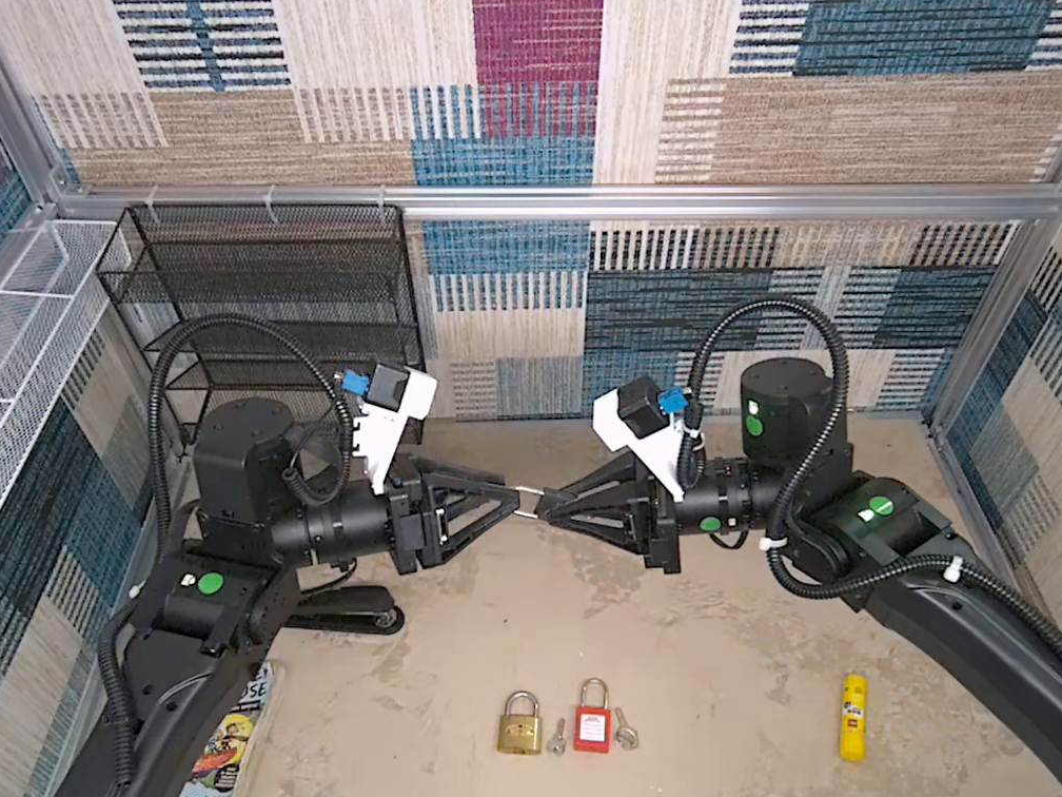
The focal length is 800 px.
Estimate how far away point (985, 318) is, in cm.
111.7
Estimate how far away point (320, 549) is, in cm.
56.8
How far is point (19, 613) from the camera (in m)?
0.880
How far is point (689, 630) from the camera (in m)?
1.007
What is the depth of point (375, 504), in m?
0.575
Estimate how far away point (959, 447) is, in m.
1.250
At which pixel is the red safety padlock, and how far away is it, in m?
(592, 718), 0.905 m
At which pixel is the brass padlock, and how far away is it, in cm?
(518, 733), 90.2 cm
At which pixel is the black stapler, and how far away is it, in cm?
(389, 619), 100.1 cm
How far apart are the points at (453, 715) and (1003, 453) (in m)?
0.850
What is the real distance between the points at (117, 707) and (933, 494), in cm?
108.2
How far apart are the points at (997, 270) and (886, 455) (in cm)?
28.9
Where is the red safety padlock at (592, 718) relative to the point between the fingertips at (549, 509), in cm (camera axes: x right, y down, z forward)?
5.5, 23.9, 26.0
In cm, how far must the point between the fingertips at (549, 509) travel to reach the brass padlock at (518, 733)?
36.3
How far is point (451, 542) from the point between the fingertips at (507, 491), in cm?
6.9
